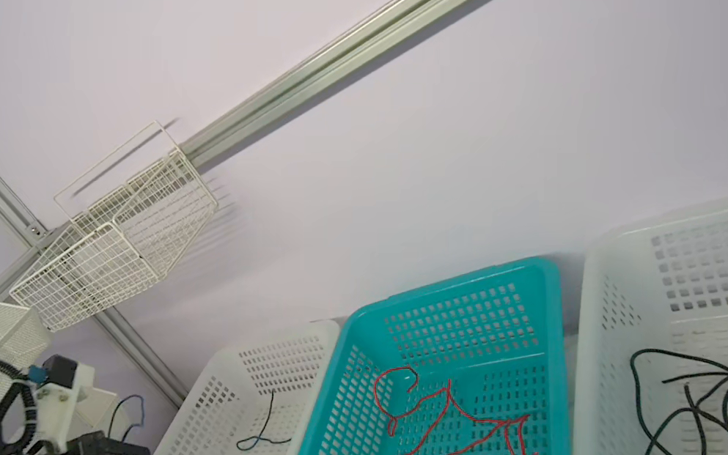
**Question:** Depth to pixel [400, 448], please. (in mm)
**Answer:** About 586 millimetres

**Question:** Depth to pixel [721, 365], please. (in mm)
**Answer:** About 489 millimetres

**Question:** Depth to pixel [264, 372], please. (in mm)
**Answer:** About 762 millimetres

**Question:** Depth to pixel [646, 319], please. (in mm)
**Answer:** About 547 millimetres

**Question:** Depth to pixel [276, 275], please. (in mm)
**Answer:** About 704 millimetres

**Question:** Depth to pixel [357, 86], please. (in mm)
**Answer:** About 532 millimetres

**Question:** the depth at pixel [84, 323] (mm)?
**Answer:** About 805 millimetres

